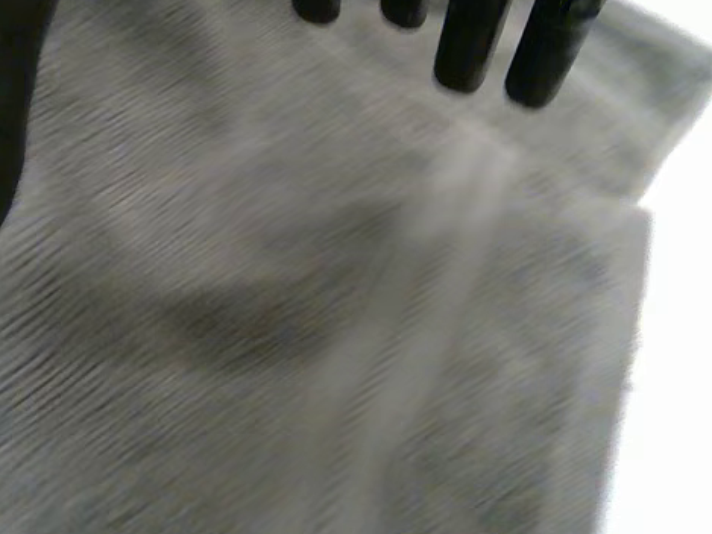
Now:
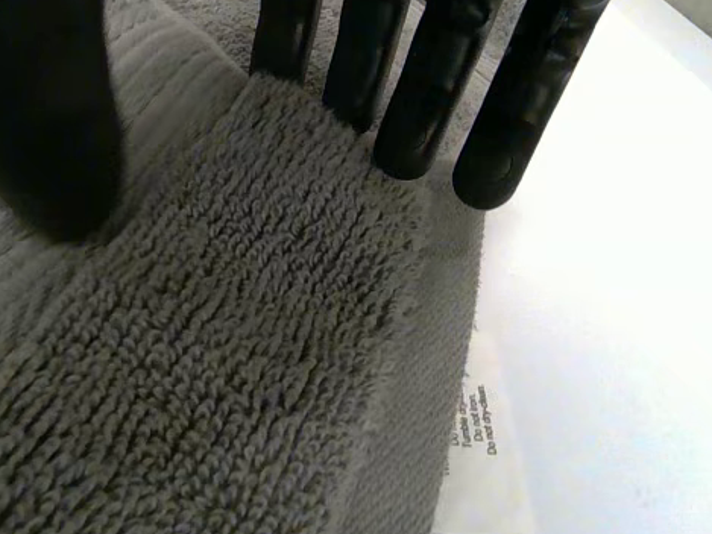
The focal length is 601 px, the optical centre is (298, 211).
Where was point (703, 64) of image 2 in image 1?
out of view
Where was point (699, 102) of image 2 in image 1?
out of view
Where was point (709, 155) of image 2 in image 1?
out of view
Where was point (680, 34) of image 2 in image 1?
out of view
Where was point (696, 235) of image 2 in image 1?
out of view
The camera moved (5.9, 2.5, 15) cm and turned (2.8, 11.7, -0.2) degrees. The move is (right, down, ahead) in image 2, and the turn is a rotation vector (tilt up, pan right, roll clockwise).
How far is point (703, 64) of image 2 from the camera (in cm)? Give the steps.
Same point in image 1: out of view, so can't triangulate
Depth ≈ 44.0 cm
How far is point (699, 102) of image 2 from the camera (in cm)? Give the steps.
Same point in image 1: out of view, so can't triangulate
Depth ≈ 36.3 cm
